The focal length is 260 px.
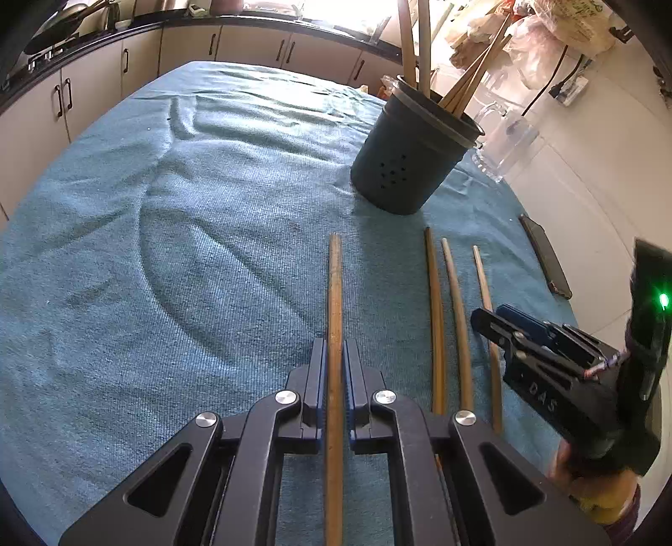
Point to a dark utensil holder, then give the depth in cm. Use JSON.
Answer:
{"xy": [414, 161], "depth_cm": 17.0}

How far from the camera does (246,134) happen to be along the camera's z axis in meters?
0.208

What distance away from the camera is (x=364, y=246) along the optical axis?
181 mm

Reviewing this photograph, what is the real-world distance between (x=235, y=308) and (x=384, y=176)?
0.481 feet

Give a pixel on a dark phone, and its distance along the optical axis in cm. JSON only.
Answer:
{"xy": [546, 261], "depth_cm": 30.9}

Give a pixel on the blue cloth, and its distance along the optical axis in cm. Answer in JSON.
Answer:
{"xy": [167, 209], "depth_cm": 13.8}

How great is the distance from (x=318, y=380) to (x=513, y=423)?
17.4 cm

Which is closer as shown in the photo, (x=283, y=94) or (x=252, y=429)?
(x=252, y=429)

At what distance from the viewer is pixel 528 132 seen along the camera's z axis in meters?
0.323

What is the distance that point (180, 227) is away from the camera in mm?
136

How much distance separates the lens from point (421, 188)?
0.631 feet

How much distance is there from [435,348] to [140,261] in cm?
18.6

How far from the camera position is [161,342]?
0.101 metres

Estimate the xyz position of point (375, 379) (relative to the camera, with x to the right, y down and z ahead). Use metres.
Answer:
(0.015, 0.037, 0.089)

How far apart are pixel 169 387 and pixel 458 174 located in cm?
41.8

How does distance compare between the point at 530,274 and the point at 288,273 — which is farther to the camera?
the point at 530,274

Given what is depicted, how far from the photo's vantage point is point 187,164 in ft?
0.537

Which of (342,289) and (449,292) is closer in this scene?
(342,289)

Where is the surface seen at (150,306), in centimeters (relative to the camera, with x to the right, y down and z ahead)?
(-9.4, 1.3, 10.7)

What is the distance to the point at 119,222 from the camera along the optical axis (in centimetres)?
11.9

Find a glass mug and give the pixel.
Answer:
(502, 147)

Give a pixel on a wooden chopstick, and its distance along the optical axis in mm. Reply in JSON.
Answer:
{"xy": [334, 294], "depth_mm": 149}
